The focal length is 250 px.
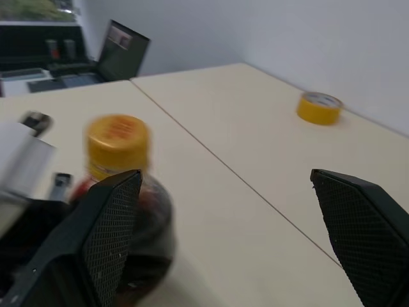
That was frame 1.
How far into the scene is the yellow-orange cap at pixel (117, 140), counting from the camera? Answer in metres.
Roughly 0.119 m.
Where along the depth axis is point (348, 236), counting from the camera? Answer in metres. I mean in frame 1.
0.078 m, roughly.
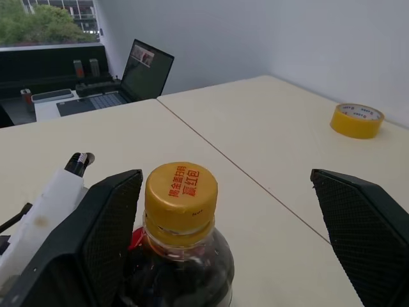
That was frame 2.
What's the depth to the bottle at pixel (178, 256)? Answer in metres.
Maybe 0.105 m.
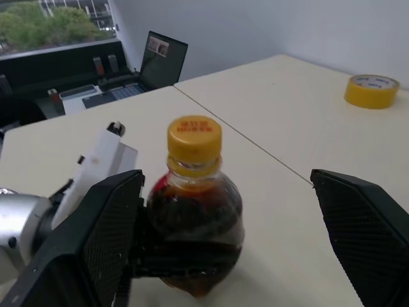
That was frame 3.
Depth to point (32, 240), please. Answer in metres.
Point (32, 240) sits about 0.164 m away.
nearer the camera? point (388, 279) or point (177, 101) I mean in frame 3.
Point (388, 279), it seems.
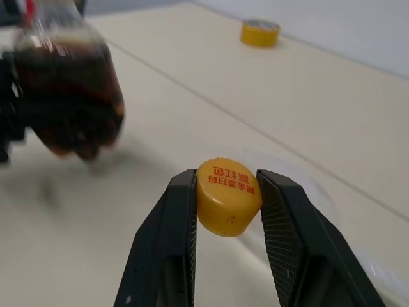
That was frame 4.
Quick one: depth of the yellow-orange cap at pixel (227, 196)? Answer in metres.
About 0.086 m.
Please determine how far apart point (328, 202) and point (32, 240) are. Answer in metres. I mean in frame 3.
Roughly 0.177 m in a straight line.
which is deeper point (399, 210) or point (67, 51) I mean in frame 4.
That's point (399, 210).
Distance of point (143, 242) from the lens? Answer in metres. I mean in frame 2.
I'd say 0.111 m.
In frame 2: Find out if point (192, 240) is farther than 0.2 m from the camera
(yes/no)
no
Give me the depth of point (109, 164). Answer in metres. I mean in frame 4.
The depth is 0.268 m.
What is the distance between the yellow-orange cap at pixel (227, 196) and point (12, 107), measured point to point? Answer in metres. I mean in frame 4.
About 0.182 m, straight-line.
